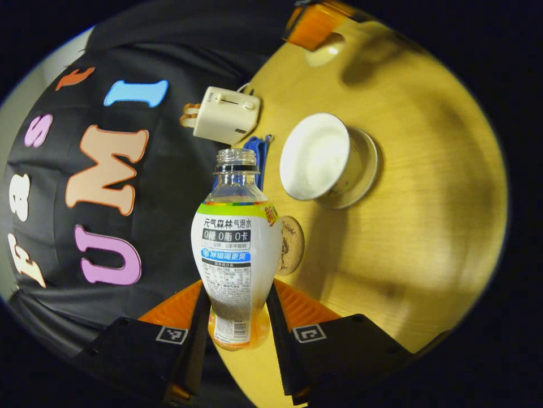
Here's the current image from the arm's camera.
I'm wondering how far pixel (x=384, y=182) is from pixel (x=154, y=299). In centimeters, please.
74.8

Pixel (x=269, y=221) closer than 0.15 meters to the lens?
Yes.

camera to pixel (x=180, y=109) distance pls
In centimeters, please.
55.3

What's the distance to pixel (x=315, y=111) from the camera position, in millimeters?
241

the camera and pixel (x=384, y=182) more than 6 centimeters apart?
Yes.

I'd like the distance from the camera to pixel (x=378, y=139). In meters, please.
0.150

